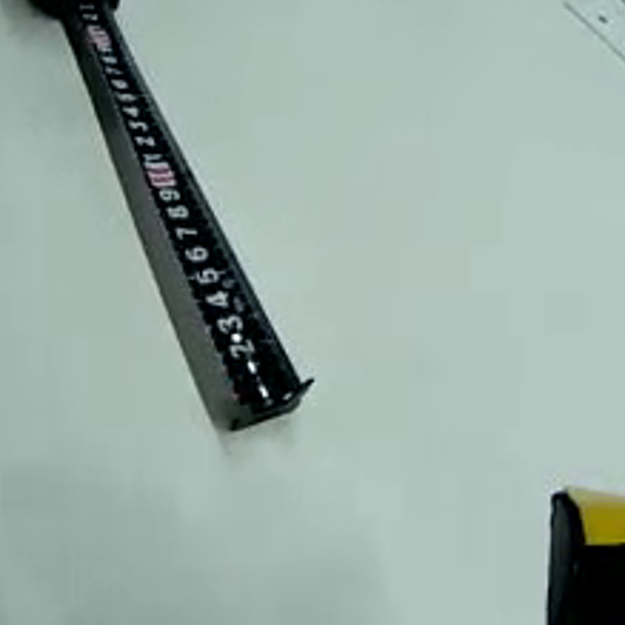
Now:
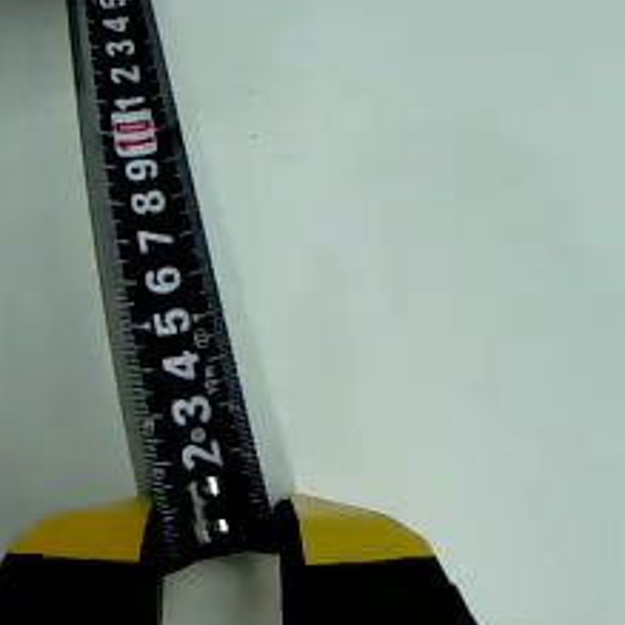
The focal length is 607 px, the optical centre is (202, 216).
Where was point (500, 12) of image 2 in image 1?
[323, 23]
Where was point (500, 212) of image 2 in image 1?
[330, 113]
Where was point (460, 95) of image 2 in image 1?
[299, 62]
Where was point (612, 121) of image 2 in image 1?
[400, 70]
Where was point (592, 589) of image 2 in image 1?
[447, 300]
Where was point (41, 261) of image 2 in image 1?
[67, 147]
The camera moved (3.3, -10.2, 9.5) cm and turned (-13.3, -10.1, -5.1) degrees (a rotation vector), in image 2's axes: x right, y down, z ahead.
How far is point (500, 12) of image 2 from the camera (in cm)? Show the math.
Same point in image 1: (323, 23)
Lens distortion: too large to triangulate
Depth by eye ≈ 18.3 cm
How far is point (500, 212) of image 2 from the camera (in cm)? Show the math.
Same point in image 1: (330, 113)
Lens distortion: too large to triangulate
Depth by eye ≈ 15.3 cm
